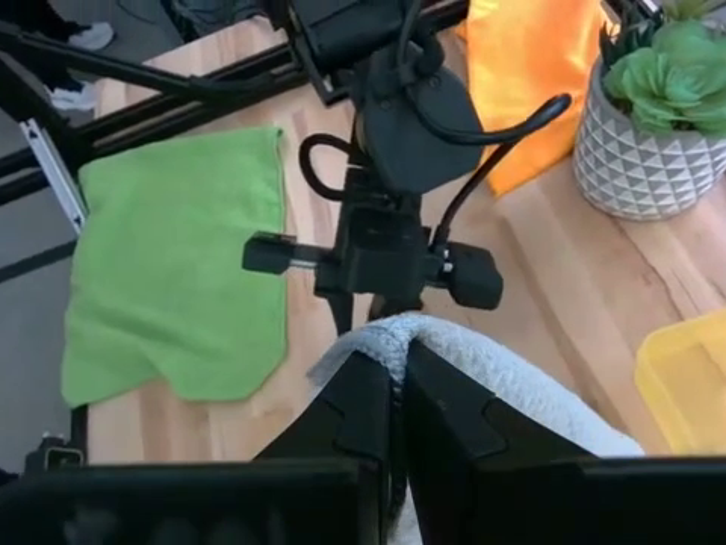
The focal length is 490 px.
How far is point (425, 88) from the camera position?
25.8 centimetres

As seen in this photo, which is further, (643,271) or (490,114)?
(490,114)

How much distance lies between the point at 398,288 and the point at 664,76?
26.5 cm

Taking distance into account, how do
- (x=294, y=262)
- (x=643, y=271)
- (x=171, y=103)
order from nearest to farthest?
(x=294, y=262) → (x=643, y=271) → (x=171, y=103)

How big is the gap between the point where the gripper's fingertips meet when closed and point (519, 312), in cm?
39.5

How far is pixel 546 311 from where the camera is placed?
47.2 cm

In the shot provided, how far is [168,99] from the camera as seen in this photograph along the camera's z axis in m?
0.705

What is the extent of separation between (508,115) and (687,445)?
0.372 m

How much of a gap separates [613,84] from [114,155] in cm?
64.4

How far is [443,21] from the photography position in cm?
67.7

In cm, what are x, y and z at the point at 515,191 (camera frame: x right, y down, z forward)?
(16.6, -8.8, 53.9)

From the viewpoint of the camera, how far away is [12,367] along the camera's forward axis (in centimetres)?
168.5

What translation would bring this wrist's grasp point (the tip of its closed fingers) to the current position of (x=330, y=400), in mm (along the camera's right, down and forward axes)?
(-14, 0, -37)

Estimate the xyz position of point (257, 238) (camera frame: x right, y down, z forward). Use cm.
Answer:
(-7.4, -2.4, 34.5)

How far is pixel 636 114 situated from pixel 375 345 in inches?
14.97

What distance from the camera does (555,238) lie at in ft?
1.652

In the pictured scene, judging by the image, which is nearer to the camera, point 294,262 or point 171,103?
point 294,262

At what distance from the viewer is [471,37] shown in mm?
623

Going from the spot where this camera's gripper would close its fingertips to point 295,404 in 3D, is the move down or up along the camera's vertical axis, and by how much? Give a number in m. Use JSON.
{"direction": "down", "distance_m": 0.112}

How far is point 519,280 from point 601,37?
225 millimetres

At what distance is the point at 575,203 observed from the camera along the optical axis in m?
0.517

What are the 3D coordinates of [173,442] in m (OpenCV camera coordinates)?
(-0.193, 0.173, 0.493)

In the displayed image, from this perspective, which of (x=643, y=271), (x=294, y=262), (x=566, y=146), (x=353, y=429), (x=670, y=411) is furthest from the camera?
(x=566, y=146)

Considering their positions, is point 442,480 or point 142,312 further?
point 142,312

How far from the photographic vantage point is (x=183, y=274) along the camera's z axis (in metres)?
0.581

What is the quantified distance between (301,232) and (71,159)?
0.380 m

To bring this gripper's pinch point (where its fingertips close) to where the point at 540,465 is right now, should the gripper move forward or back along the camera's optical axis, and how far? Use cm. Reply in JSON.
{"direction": "back", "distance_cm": 6.3}
